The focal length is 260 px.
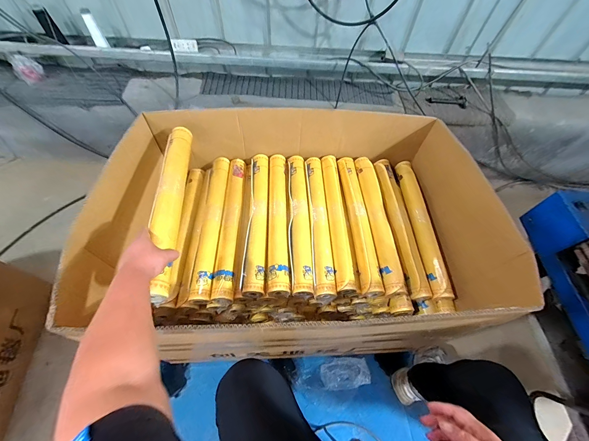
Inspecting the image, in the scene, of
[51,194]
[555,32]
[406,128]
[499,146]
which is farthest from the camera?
[51,194]

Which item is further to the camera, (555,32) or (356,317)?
(555,32)

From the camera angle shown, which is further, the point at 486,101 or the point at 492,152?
the point at 492,152

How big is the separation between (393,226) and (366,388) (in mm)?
578

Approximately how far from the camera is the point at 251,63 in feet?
3.910

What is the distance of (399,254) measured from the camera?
785mm

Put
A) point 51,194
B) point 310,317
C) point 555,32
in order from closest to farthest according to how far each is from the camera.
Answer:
point 310,317, point 555,32, point 51,194

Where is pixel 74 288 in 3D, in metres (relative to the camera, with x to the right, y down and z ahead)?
(-0.430, 0.133, 0.507)

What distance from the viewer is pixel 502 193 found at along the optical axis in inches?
65.63

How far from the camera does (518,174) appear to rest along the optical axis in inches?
61.13

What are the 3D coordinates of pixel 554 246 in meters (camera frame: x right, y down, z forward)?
(0.641, 0.065, 0.638)

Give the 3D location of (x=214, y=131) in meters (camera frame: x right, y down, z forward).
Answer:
(-0.256, -0.287, 0.833)

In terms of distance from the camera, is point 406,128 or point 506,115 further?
point 506,115

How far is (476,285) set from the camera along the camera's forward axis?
77.2cm

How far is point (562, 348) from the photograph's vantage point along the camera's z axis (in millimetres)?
746

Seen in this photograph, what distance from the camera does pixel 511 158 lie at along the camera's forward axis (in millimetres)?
1459

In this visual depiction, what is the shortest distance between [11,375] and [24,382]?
0.222 ft

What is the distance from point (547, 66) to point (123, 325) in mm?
1920

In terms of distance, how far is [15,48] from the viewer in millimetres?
1124

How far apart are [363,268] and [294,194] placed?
31.5 centimetres

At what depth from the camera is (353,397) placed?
2.910ft

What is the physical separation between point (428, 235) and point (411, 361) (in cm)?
50.2

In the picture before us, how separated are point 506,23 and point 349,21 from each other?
68.1cm
